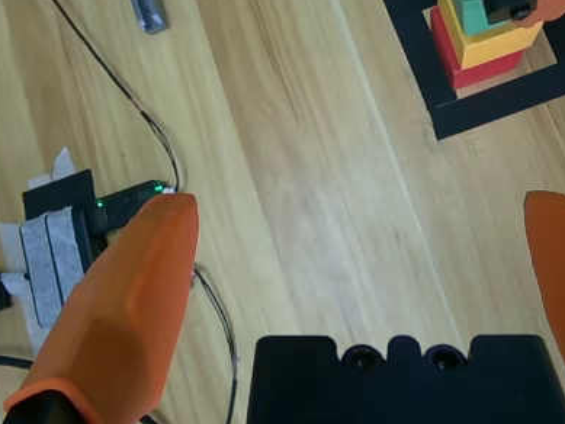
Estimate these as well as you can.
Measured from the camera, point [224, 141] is 379 mm away.
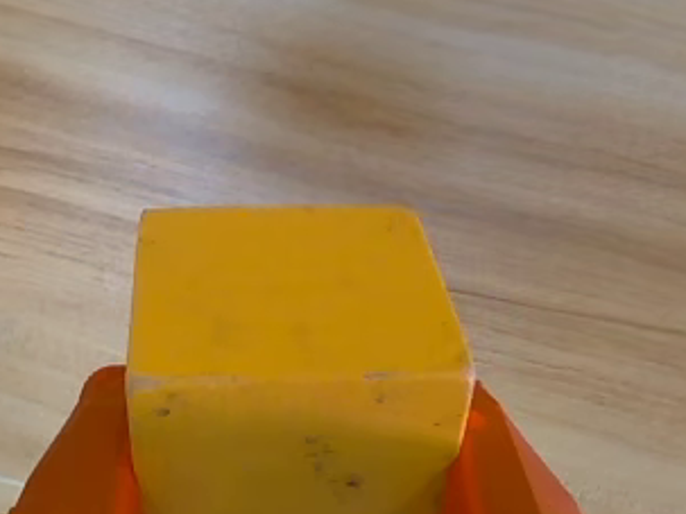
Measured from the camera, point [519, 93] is 226 mm away.
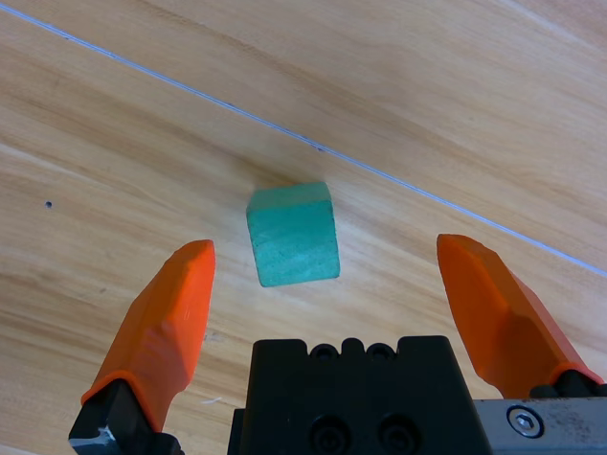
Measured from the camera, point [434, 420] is 62 mm away.
